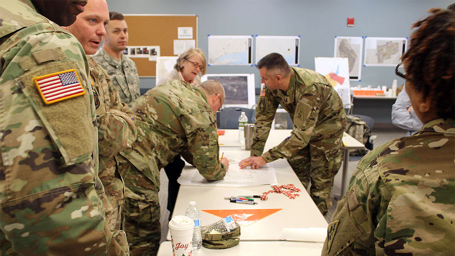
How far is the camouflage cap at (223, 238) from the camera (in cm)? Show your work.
Opposite edges: (202, 243), (240, 234)
Physical size ≈ 15.4 cm
Size in pixels = √((240 - 202)² + (243 - 234)²) = 39 px
Focal length ≈ 300 px
Depth = focal length · physical size / size in pixels = 300 · 15.4 / 39 = 118.5 cm
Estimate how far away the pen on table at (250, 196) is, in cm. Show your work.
Opposite edges: (237, 196), (260, 196)
Physical size ≈ 12.4 cm
Size in pixels = 260 - 237 = 23 px
Depth = focal length · physical size / size in pixels = 300 · 12.4 / 23 = 161.7 cm
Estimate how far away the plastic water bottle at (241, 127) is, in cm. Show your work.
Opposite edges: (243, 111), (243, 143)
Physical size ≈ 31.1 cm
Size in pixels = 143 - 111 = 32 px
Depth = focal length · physical size / size in pixels = 300 · 31.1 / 32 = 291.6 cm
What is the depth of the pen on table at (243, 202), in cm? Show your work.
Opposite edges: (229, 200), (257, 203)
Physical size ≈ 14.4 cm
Size in pixels = √((257 - 229)² + (203 - 200)²) = 28 px
Depth = focal length · physical size / size in pixels = 300 · 14.4 / 28 = 154.3 cm
